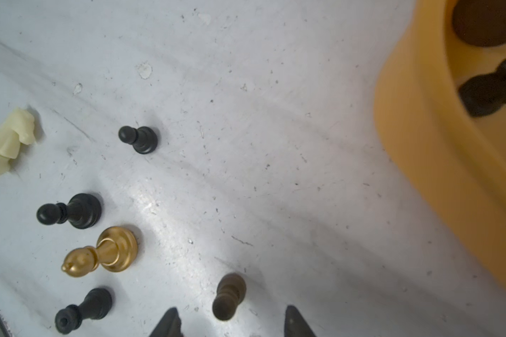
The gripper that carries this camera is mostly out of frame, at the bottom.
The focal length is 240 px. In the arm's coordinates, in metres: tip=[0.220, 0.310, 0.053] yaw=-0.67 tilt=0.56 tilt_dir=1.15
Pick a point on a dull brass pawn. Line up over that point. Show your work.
Dull brass pawn: at (227, 297)
Going straight down, the gripper lands at: (236, 302)
Offset right in the picture ~ -0.004 m
Offset up in the picture ~ 0.003 m
Picture right, in the arm's axes = (cos(yaw), sin(yaw)) = (cos(-0.67), sin(-0.67)) = (0.784, -0.621)
Picture up, in the arm's axes = (-sin(yaw), cos(yaw)) = (0.621, 0.784)
Move = offset right * picture right + offset up * picture up = -0.004 * (0.784, -0.621) + 0.003 * (0.621, 0.784) = (-0.001, 0.005) m
New position = tip + move = (0.220, 0.310) + (-0.001, 0.005) = (0.219, 0.315) m
Distance to move = sqrt((-0.001)**2 + 0.005**2) = 0.005 m
Lined up before moving (within 0.02 m)? 0.005 < 0.02, so yes
